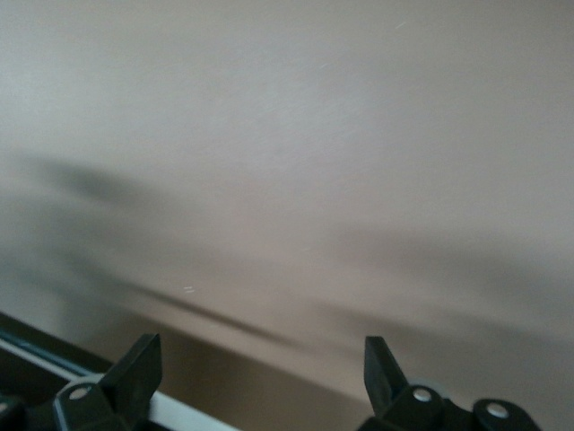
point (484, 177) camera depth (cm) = 24.5
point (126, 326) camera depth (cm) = 36.7
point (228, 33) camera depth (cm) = 29.7
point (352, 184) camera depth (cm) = 27.6
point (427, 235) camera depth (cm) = 26.2
